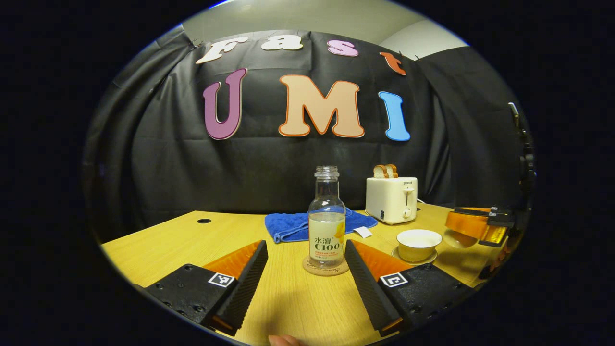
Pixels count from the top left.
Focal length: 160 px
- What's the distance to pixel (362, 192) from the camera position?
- Approximately 58.4cm.
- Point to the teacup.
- (418, 239)
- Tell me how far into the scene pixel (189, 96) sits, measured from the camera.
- Maybe 44.3cm.
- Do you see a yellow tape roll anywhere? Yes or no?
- No
